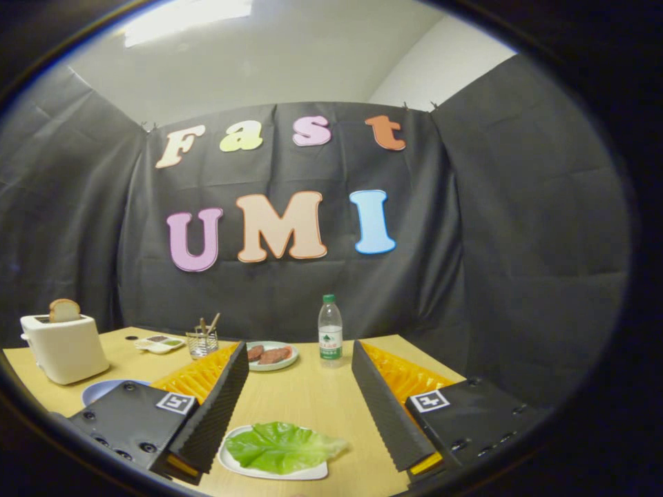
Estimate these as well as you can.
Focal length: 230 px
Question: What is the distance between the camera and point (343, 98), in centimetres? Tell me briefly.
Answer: From where the picture was taken, point (343, 98) is about 204 cm away.

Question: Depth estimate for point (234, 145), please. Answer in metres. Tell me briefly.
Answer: Point (234, 145) sits 1.00 m from the camera.

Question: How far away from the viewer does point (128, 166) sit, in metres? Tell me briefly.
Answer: The camera sees point (128, 166) at a depth of 0.82 m.

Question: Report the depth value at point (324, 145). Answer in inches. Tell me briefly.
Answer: Point (324, 145) is at a depth of 41 in.

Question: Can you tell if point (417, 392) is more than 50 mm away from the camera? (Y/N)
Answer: Y.

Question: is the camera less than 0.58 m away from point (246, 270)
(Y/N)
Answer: N.

